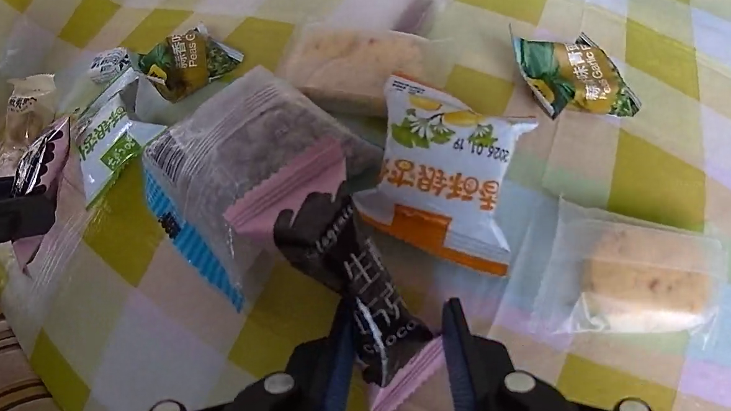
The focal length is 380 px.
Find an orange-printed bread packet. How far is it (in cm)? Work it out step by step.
Position in the image: (435, 197)
Opposite edges: (426, 250), (466, 105)
Span in pixels = √((466 - 426)² + (250 - 105)²) = 150 px
Real span ≈ 5.3 cm
Depth = focal length · real span / span in pixels = 380 · 5.3 / 150 = 13.4 cm
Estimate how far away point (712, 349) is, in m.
0.117
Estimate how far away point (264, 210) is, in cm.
9.5
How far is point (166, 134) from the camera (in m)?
0.121
